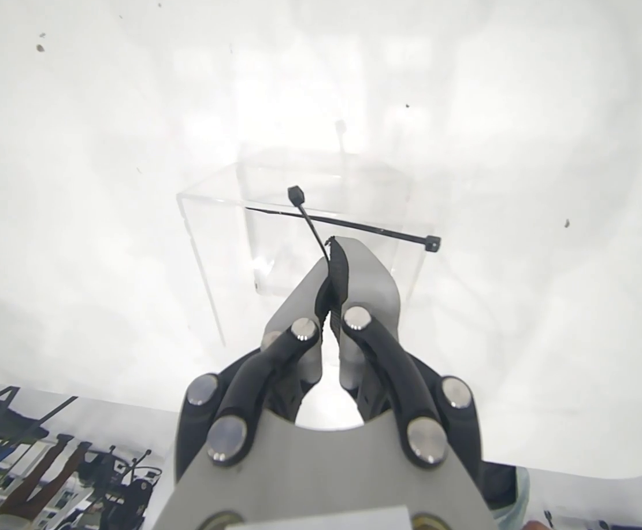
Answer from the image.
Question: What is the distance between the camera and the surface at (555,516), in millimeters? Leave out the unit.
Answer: 1967

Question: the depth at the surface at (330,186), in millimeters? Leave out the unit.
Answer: 127

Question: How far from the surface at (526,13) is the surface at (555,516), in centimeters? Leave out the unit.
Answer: 340.3

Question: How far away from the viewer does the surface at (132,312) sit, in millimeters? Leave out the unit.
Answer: 241

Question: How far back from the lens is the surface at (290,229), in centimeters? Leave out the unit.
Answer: 14.9

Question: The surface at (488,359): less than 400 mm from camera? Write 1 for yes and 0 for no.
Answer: 1

